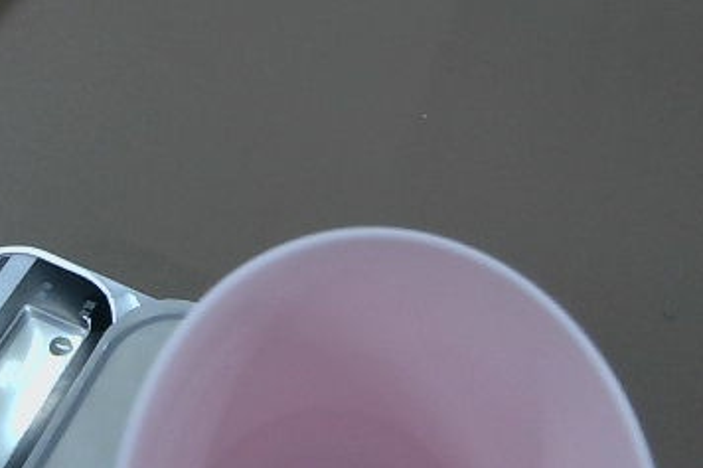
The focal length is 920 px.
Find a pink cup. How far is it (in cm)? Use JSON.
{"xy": [378, 429], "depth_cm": 17.2}
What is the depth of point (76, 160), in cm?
32.2
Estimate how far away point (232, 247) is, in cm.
30.6
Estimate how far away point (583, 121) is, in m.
0.36
